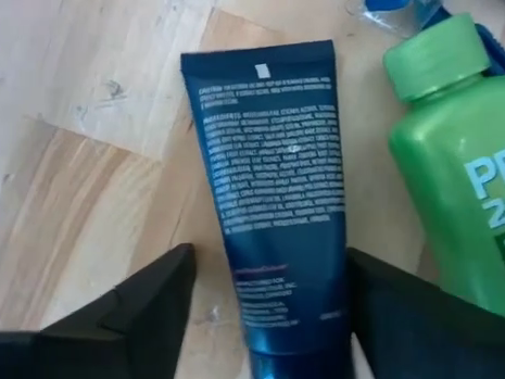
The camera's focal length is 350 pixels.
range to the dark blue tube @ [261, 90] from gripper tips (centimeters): 5
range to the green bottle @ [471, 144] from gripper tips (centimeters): 6
